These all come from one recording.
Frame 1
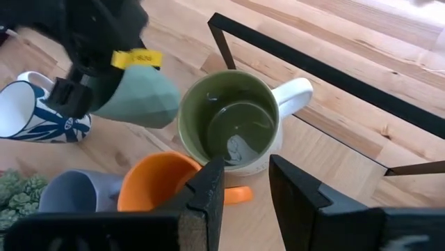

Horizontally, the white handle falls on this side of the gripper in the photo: right
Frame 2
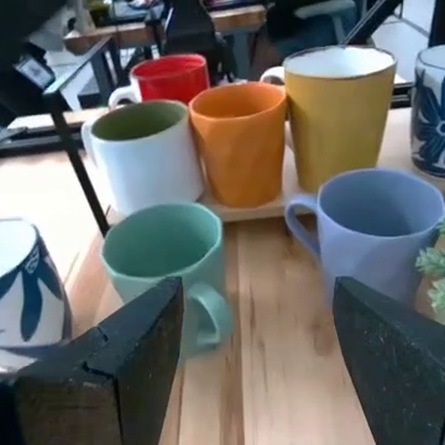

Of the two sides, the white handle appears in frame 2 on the left.
